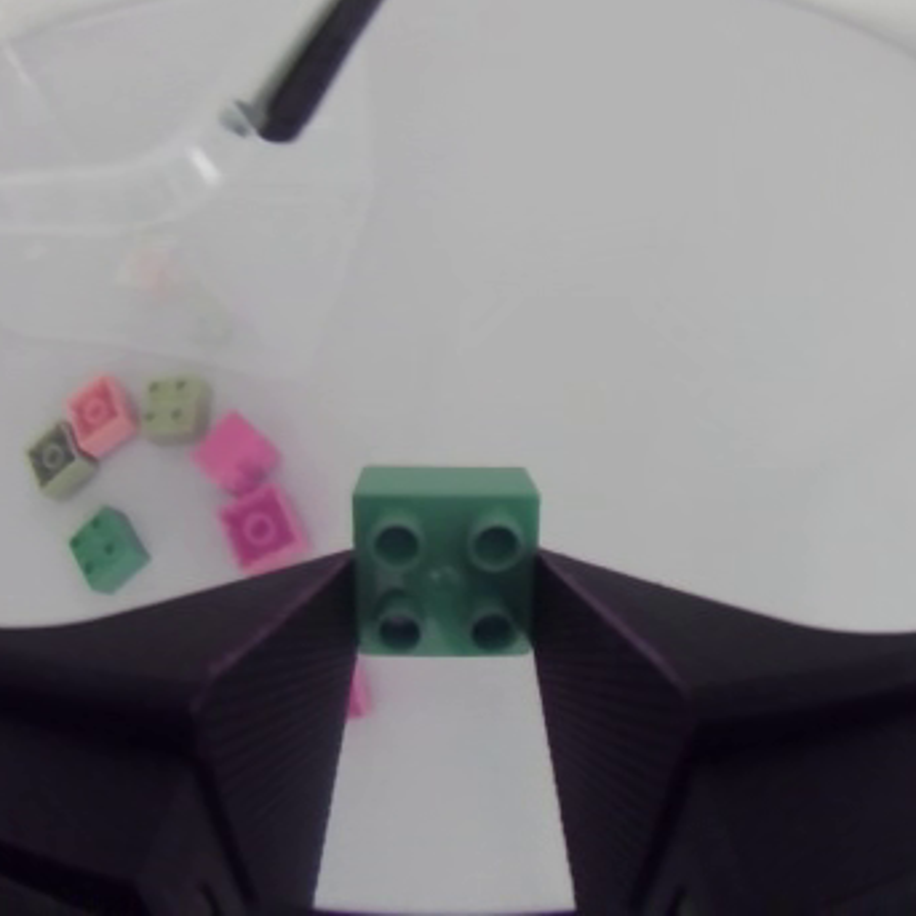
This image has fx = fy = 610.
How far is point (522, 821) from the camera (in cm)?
21.6
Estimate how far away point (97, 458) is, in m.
0.29
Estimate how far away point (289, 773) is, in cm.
6.2
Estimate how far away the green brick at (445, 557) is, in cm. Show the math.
True size ≈ 3.2 cm
Endpoints: (445, 468), (445, 655)
Size in pixels = 655 - 468 = 187 px
Distance from the camera = focal length × true size / size in pixels = 610 × 3.2 / 187 = 10.4 cm
